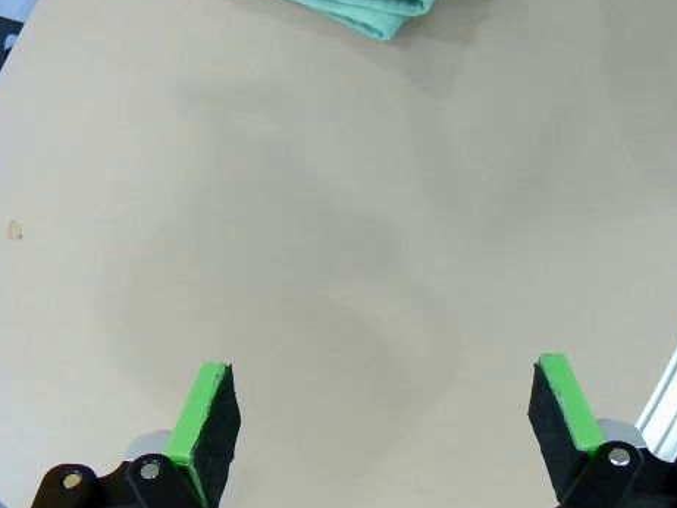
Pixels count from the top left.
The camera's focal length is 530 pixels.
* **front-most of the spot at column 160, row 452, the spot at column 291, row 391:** spot at column 160, row 452
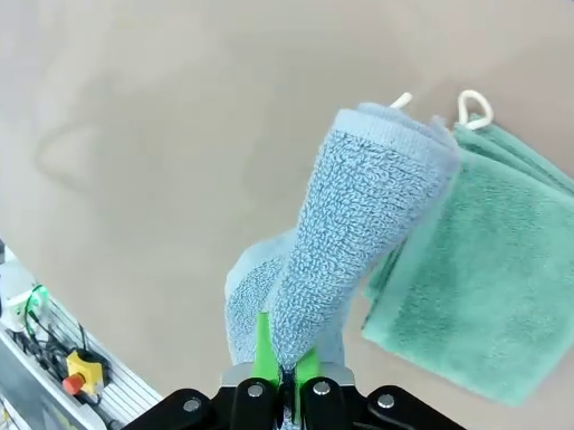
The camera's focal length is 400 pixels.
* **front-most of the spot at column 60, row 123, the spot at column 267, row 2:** spot at column 267, row 2
